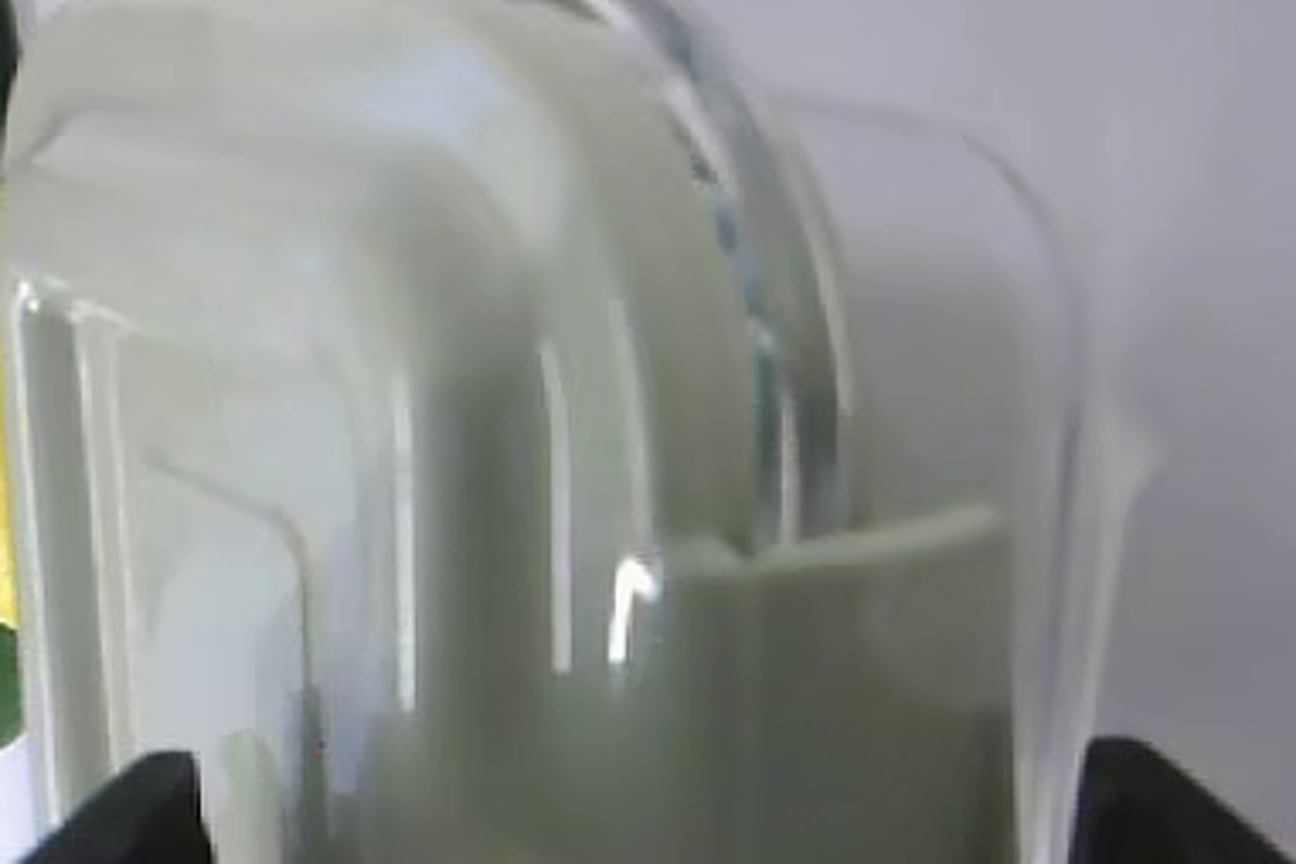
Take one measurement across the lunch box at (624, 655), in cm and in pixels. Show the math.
Physical span ~ 9.7 cm
Edge pixels: (26, 699), (1101, 621)
Apparent span = sqrt((1101 - 26)**2 + (699 - 621)**2) = 1078 px
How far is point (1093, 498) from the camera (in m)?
0.135
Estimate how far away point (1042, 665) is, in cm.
14.2
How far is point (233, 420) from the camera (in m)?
0.116
